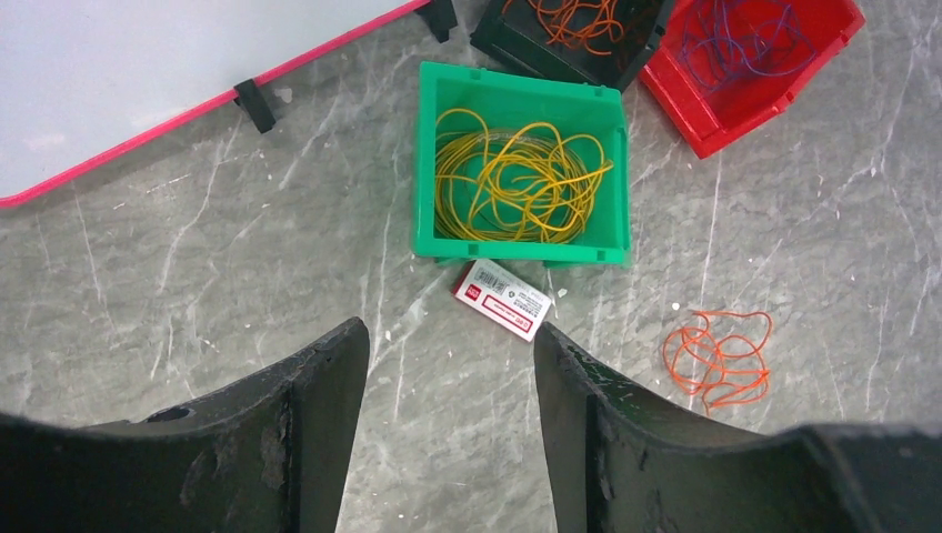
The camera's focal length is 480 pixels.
Prompt: If this photo were mirrored left to right, would the part of the whiteboard at x=116, y=66 end up on the right half?
Response: yes

Prompt: Which side of the whiteboard at x=116, y=66 would you tap to send it toward the middle of the picture, right or left?
Response: left

